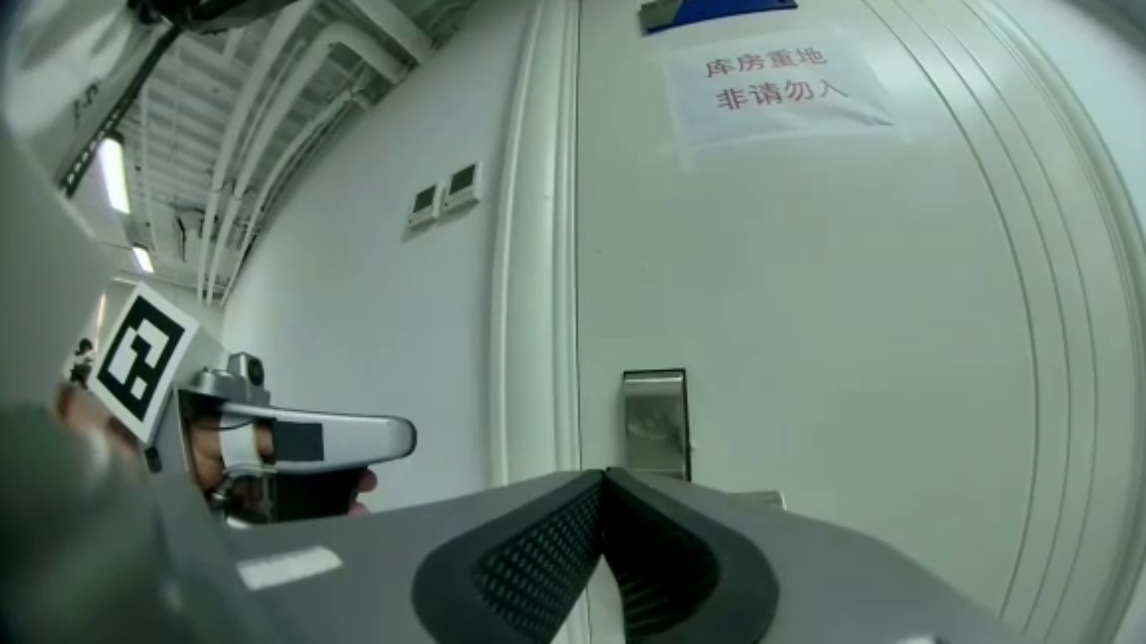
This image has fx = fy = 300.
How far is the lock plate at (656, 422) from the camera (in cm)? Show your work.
True span ≈ 7.0 cm
Edges: (622, 424), (688, 424)
Span in pixels = 688 − 622 = 66 px
Depth = focal length × true span ÷ span in pixels = 300 × 7.0 ÷ 66 = 31.8 cm
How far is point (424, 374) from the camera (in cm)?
45.7
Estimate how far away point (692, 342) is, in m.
0.311
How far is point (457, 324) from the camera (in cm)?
44.0
